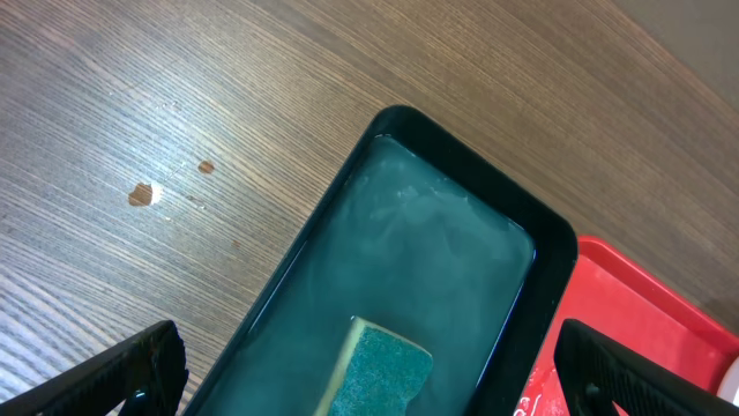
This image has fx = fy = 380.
<question>With the green sponge @ column 383, row 364 as the reference, is the tray @ column 617, row 298 to its left or right in the image?</question>
<answer>right</answer>
<question>i'm wondering: would 0.05 m forward take the fingertips past the green sponge @ column 383, row 364? Yes or no?</question>
<answer>no</answer>
<question>down or up in the image to bring the gripper closer to the green sponge @ column 383, row 364?</question>
<answer>down</answer>
<question>On the screen, which way vertically is the tray @ column 617, row 298 from the green sponge @ column 383, row 364? Up or down?</question>
<answer>up</answer>
